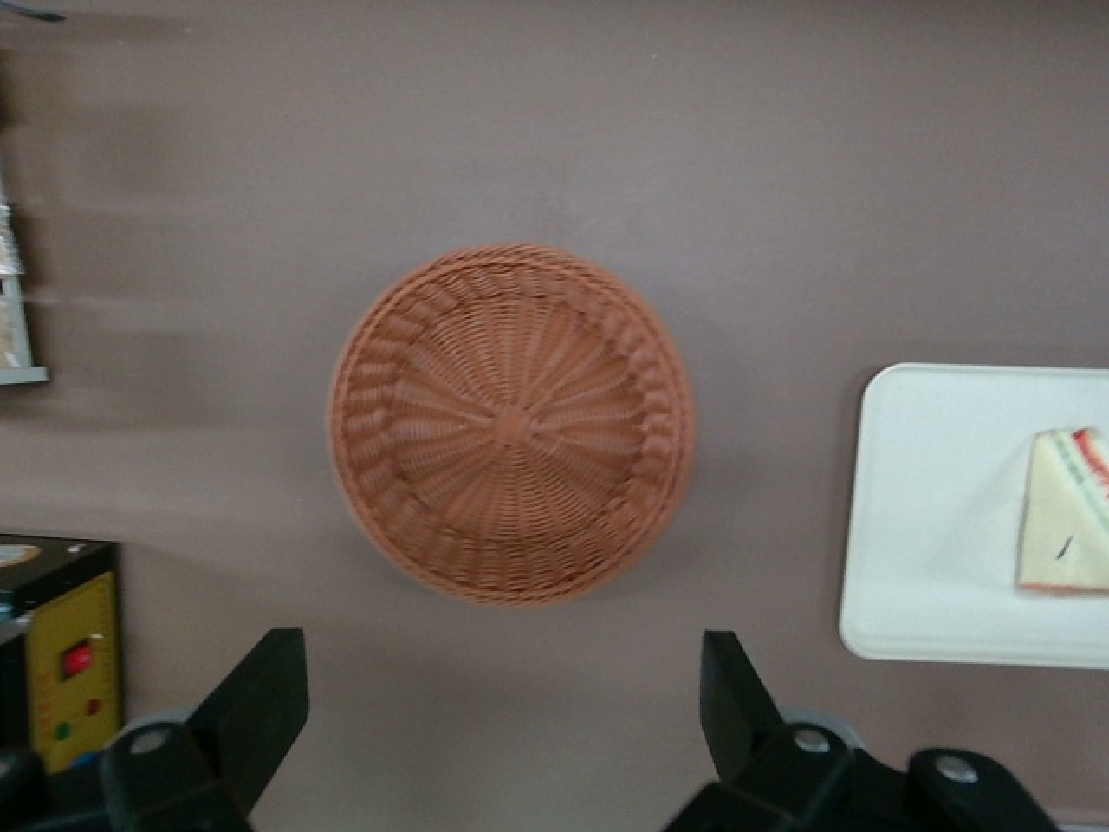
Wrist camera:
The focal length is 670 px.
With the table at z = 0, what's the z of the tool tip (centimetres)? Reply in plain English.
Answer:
The tips are 42.8 centimetres up.
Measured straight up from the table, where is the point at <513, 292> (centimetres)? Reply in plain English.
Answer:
It's 2.1 centimetres up.
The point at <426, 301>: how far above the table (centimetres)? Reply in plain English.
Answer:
It's 3.7 centimetres up.
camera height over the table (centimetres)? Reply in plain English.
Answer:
The camera is at 58.2 centimetres.
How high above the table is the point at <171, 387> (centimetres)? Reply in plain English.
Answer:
It's 0.0 centimetres up.
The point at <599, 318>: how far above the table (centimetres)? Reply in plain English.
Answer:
It's 2.9 centimetres up.
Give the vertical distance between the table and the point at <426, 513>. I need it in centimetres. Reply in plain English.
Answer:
It's 1.6 centimetres up.
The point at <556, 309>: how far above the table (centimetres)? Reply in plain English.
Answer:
It's 1.5 centimetres up.
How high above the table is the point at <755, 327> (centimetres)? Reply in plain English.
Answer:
Its height is 0.0 centimetres.
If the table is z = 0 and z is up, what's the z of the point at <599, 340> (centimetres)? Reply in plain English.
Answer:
Its height is 1.6 centimetres.
